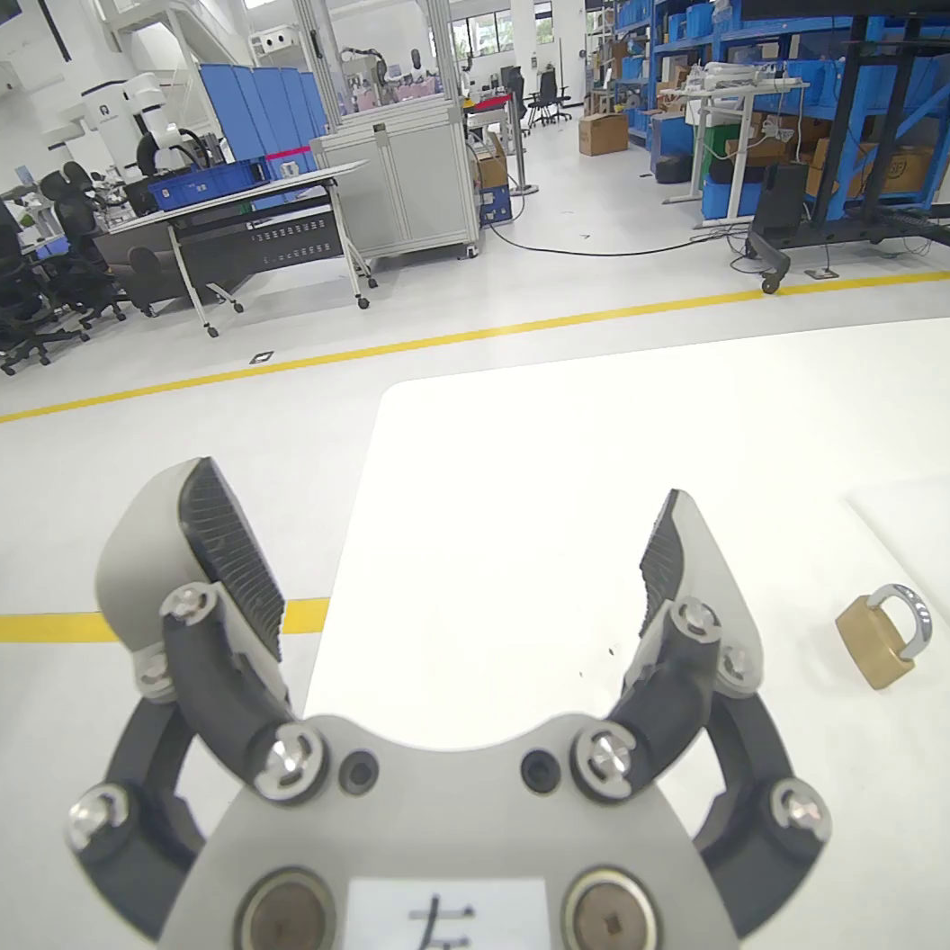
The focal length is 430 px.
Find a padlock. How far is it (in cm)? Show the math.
Position in the image: (878, 637)
Edge pixels: (867, 595), (911, 668)
Size in pixels = √((911 − 867)² + (668 − 595)²) = 85 px
Physical size ≈ 4.2 cm
Distance from the camera = focal length × physical size / size in pixels = 430 × 4.2 / 85 = 21.2 cm
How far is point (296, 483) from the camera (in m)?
1.558
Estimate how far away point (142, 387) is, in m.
2.412
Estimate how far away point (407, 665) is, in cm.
29.3
